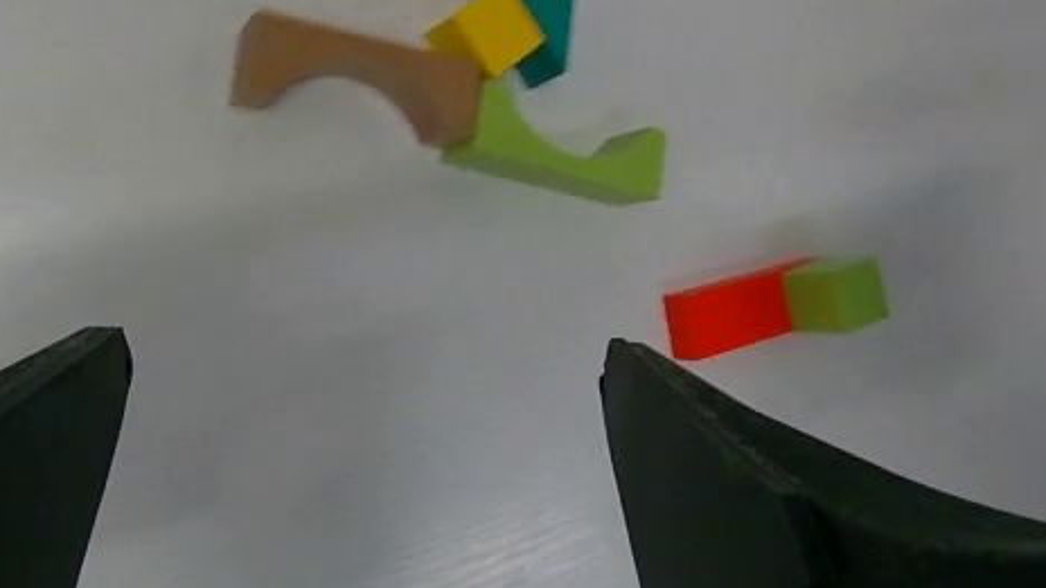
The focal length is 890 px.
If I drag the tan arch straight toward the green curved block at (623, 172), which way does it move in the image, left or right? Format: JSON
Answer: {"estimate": "right"}
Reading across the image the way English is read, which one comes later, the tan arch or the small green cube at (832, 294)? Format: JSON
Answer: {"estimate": "the small green cube"}
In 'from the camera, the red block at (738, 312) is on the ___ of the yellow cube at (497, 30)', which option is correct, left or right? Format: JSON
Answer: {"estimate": "right"}
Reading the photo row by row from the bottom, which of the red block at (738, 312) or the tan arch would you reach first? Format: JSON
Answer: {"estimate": "the red block"}
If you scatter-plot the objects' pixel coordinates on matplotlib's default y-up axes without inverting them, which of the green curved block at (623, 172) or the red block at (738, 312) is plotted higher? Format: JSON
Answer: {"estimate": "the red block"}
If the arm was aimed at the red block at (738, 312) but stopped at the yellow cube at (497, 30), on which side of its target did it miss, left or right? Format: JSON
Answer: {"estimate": "left"}
